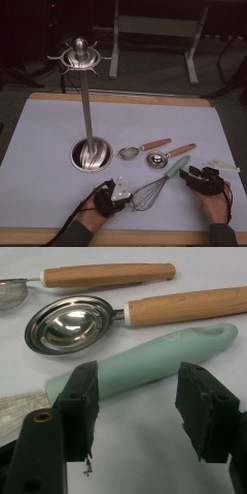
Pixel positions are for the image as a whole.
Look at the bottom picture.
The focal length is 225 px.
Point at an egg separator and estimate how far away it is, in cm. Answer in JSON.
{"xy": [68, 324], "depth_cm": 18.2}
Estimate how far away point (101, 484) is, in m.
0.119
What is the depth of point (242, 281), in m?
0.191
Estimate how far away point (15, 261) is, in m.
0.294
